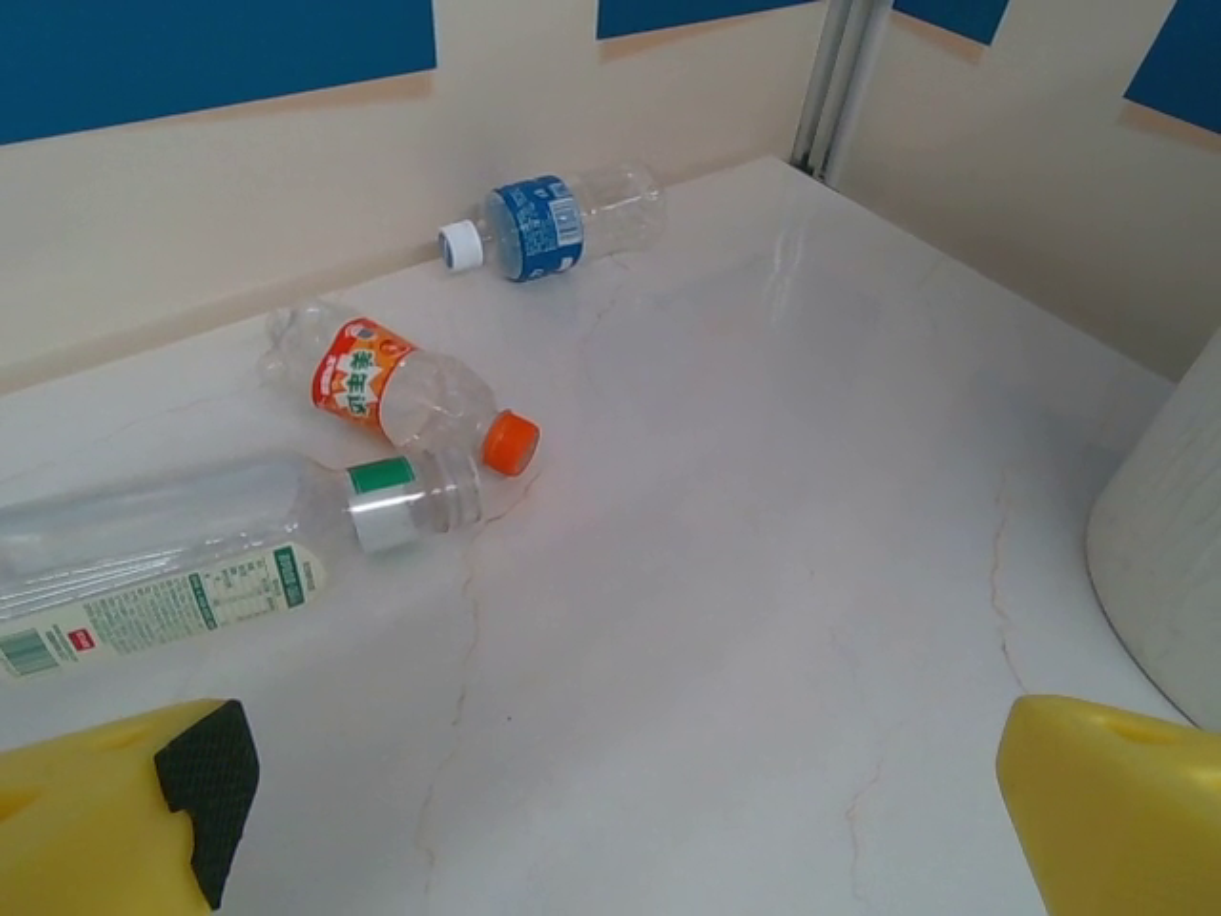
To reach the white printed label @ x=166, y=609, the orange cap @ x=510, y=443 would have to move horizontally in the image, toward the left.
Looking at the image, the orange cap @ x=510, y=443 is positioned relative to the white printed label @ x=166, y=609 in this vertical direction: up.
